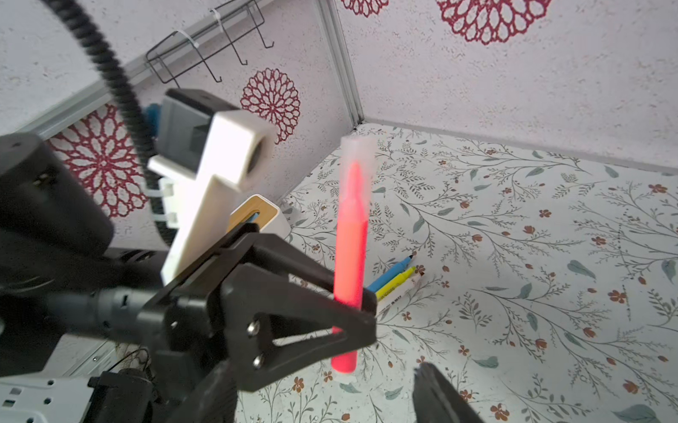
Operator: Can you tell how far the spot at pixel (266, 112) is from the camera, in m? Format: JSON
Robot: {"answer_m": 0.704}
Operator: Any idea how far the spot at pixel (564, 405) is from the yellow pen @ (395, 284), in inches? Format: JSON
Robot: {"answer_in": 8.9}
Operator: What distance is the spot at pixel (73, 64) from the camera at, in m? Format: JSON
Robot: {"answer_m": 0.447}
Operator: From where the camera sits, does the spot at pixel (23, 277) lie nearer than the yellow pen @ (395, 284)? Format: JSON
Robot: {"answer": true}
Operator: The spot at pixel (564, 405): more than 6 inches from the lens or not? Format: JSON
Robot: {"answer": true}
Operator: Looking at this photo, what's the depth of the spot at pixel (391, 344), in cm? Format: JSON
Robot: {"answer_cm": 40.8}
